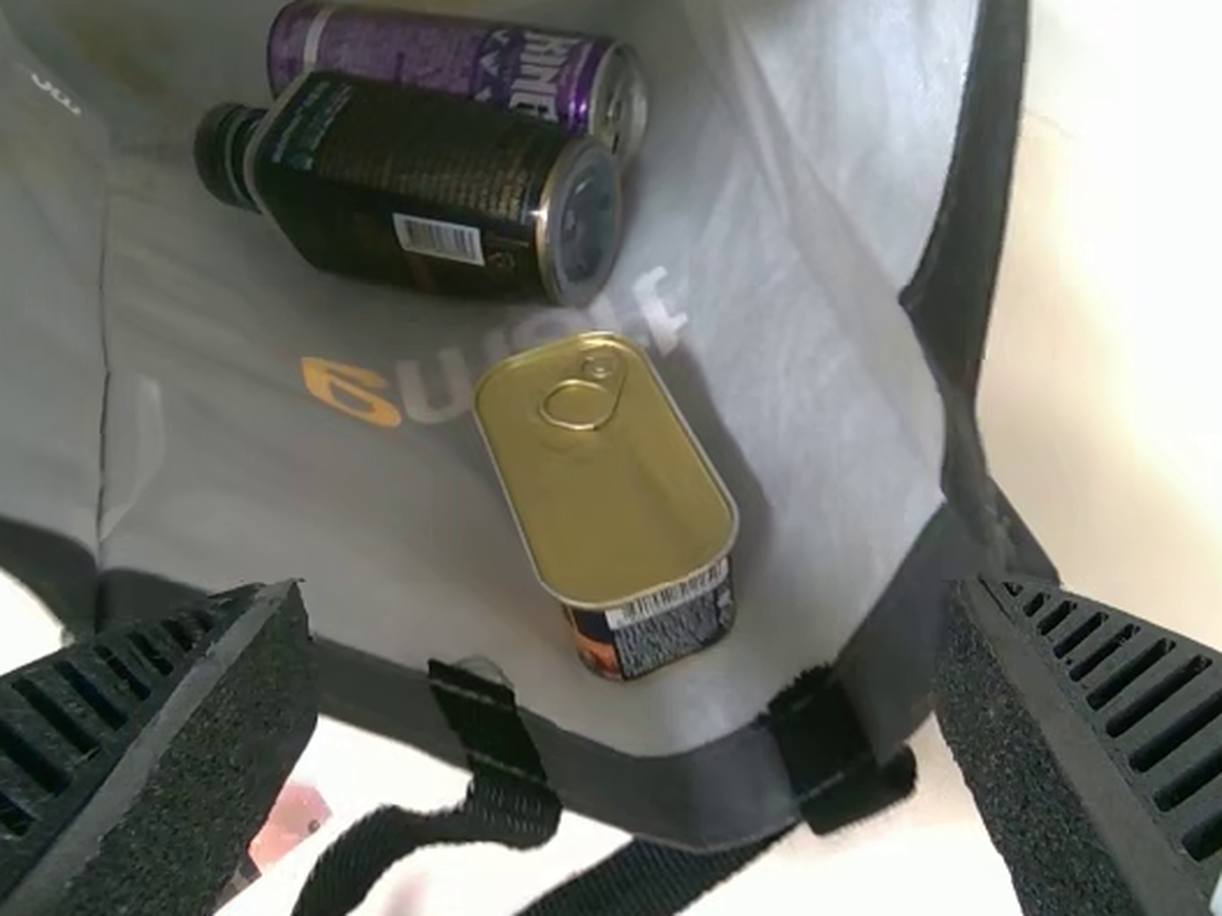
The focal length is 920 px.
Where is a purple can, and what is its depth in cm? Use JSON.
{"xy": [406, 54], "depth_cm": 33.8}
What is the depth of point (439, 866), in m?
0.264
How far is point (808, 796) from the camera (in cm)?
24.6
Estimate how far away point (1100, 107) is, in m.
0.353
